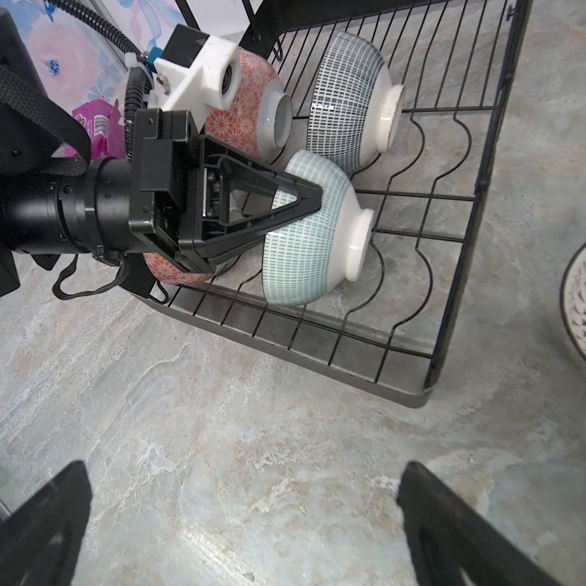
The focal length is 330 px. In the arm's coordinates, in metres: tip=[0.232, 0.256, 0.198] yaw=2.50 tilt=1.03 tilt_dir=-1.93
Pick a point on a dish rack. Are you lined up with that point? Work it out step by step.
Dish rack: pixel (371, 336)
Where the gripper would land if it went straight down: (352, 485)
Offset right in the picture ≈ 0.031 m
Offset up in the picture ≈ 0.104 m
Picture right, in the arm's axes = (cos(yaw), sin(yaw)) = (cos(2.50), sin(2.50)) = (-0.801, 0.598)
Picture up, in the arm's axes = (-sin(yaw), cos(yaw)) = (-0.598, -0.801)
Move = offset right * picture right + offset up * picture up = 0.031 * (-0.801, 0.598) + 0.104 * (-0.598, -0.801) = (-0.087, -0.065) m
Target = tip + move = (0.232, 0.256) + (-0.087, -0.065) = (0.145, 0.191) m
Distance to move = sqrt((-0.087)^2 + (-0.065)^2) = 0.109 m
Lined up (within 0.02 m)? 0.109 >= 0.02, so no
